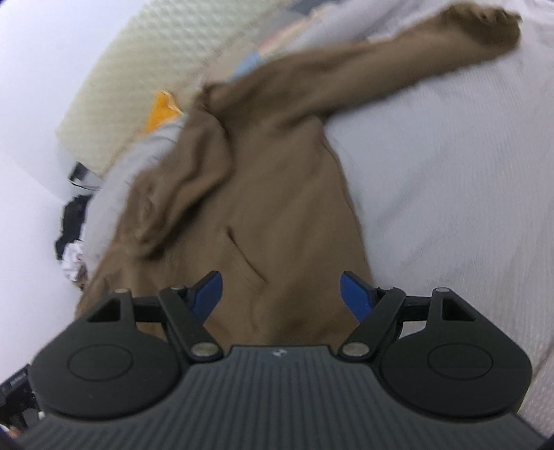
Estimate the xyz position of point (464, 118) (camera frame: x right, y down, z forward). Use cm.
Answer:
(21.1, -11.0, 22.6)

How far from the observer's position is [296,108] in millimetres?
383

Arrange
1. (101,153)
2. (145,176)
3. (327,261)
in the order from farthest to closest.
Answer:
1. (101,153)
2. (145,176)
3. (327,261)

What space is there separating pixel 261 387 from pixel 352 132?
0.354 metres

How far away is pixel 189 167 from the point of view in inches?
17.81

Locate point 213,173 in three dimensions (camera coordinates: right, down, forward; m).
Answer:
(-0.120, -0.071, 0.440)

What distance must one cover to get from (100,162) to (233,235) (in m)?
1.072

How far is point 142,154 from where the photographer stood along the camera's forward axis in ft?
2.299

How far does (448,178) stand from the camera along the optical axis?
21.0 cm

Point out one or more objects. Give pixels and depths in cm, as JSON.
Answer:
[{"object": "yellow cloth", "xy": [161, 110], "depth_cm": 82.1}]

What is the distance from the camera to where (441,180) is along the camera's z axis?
0.214 meters

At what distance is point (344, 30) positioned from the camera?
447 millimetres

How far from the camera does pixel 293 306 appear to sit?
21.1 cm

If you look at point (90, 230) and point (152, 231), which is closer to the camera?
point (152, 231)

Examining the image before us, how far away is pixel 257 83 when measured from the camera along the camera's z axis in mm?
434

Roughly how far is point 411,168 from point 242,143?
0.318m

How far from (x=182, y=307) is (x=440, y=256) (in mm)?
198

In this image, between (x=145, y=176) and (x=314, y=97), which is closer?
(x=314, y=97)
